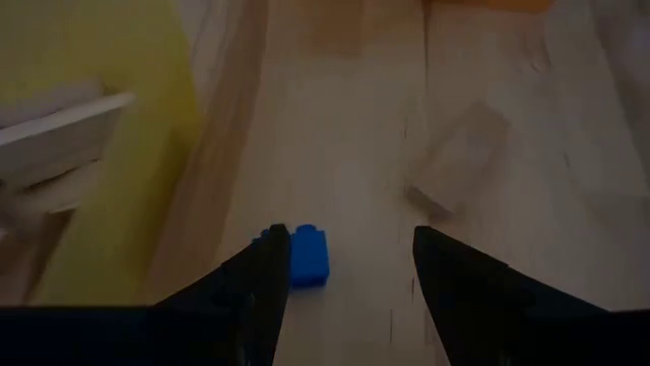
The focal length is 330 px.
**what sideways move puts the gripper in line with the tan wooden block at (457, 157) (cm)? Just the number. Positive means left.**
-6.3

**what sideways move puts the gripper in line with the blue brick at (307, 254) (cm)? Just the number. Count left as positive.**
1.9

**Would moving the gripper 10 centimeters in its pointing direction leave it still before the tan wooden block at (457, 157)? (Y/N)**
N

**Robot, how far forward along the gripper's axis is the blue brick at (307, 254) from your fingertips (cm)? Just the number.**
2.4

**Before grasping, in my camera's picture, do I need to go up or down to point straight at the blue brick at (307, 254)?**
down

